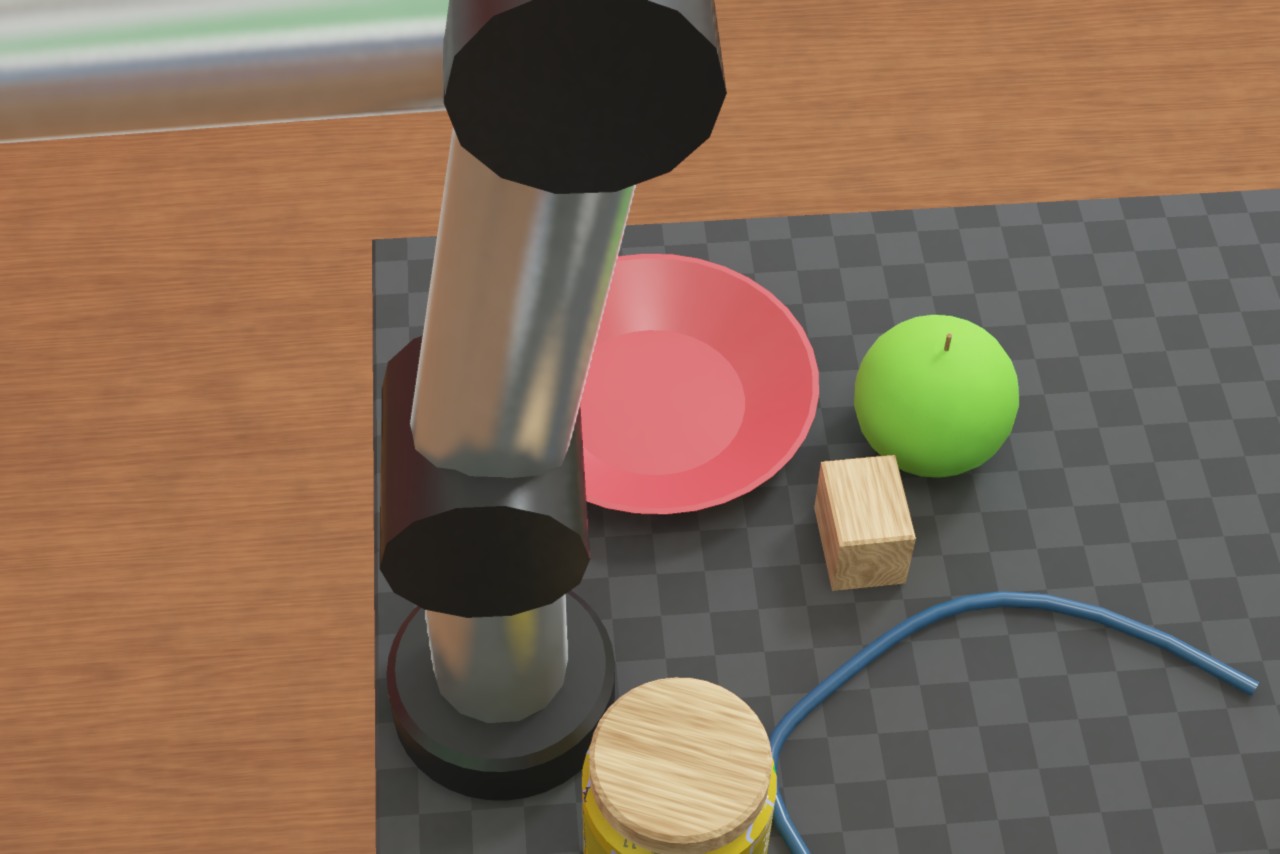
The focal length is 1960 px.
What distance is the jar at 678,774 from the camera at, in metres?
Roughly 0.719 m from the viewpoint.
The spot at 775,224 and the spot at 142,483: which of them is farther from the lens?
The spot at 142,483 sits farther back.
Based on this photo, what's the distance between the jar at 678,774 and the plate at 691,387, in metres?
That's roughly 0.282 m.
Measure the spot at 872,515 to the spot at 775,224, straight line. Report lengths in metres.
The distance is about 0.216 m.
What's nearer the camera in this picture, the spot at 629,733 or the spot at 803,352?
Should be the spot at 629,733.
